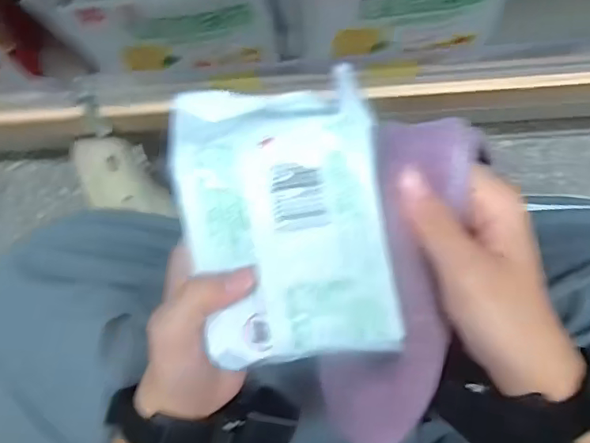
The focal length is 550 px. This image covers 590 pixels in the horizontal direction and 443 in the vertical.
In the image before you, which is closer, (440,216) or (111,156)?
(440,216)

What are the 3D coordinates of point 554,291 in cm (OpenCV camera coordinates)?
(16.1, 4.3, 33.9)

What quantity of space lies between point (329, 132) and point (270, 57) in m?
0.162

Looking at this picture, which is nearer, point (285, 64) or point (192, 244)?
point (192, 244)

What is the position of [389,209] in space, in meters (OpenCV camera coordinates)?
(0.045, -0.006, 0.260)

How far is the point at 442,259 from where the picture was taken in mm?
252

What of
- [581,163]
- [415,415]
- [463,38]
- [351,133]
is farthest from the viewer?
[581,163]

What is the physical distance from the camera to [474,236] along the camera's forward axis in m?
0.253

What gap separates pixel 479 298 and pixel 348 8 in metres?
0.191

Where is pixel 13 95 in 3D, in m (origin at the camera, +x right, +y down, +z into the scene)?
(-0.201, -0.090, 0.392)

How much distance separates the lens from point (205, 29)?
1.134 ft

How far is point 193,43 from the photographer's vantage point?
357 mm

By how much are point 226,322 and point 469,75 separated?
26.0 cm

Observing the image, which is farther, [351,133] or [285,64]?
[285,64]

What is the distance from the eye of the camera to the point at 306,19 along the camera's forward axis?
1.148ft

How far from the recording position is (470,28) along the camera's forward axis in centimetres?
35.1

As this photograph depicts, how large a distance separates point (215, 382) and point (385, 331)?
0.328 feet

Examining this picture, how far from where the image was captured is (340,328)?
256 mm

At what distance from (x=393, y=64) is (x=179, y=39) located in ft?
0.464

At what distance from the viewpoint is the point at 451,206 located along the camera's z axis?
255mm

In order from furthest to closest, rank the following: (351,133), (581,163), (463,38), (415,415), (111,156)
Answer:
(581,163), (111,156), (463,38), (415,415), (351,133)

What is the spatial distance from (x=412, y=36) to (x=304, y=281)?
0.190 m

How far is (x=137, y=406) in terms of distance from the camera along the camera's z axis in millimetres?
296
